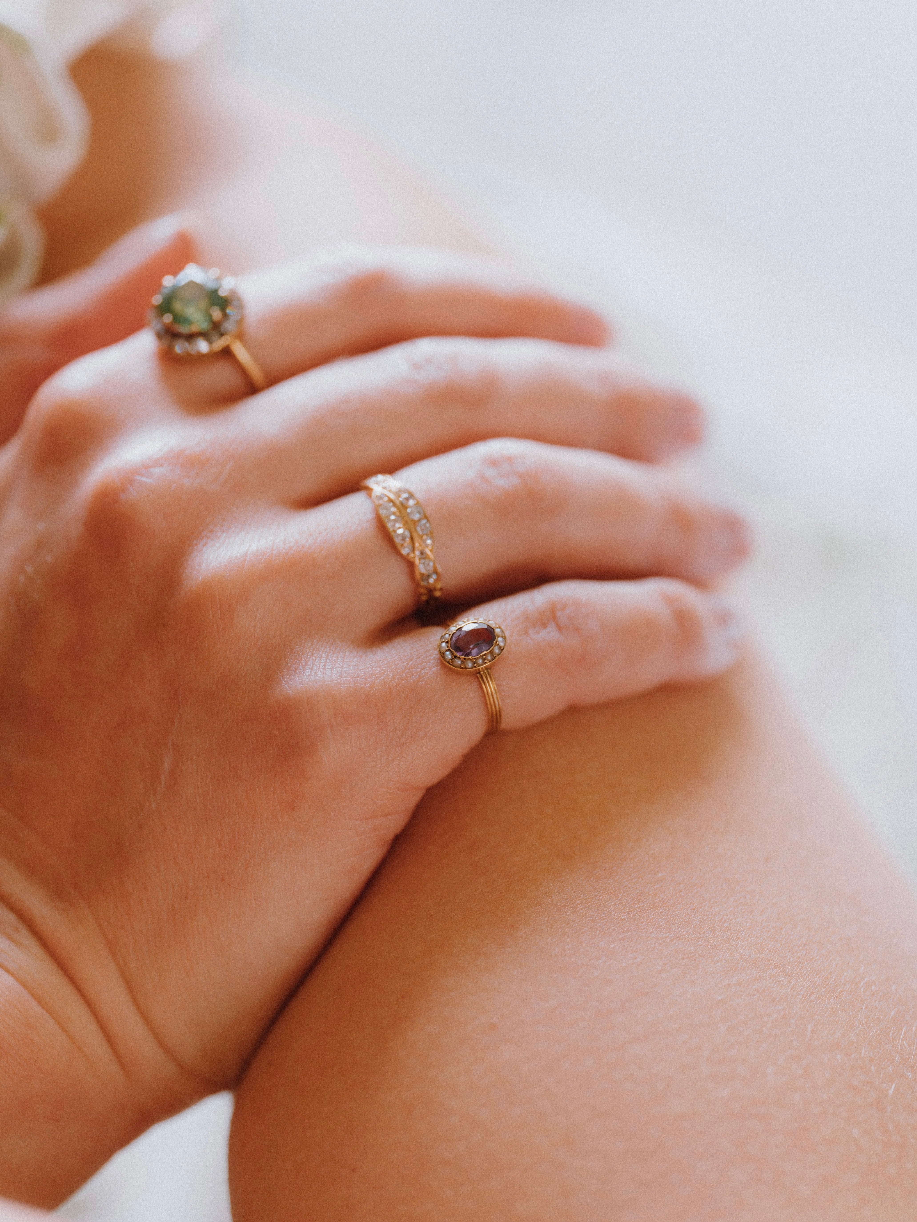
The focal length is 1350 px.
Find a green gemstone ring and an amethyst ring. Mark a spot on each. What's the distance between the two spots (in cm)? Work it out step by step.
Green gemstone ring: pixel (202, 318), depth ≈ 19.0 cm
Amethyst ring: pixel (476, 657), depth ≈ 17.3 cm
Gap across the image ≈ 6.1 cm
Depth gap = 19.0 − 17.3 = 1.7 cm
Distance = √(gap across the image² + depth gap²) = √(6.1² + 1.7²) = 6.3 cm
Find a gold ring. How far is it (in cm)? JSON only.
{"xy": [407, 532], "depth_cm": 17.9}
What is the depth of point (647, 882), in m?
0.17
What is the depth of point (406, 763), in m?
0.17
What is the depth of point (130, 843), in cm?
17.1
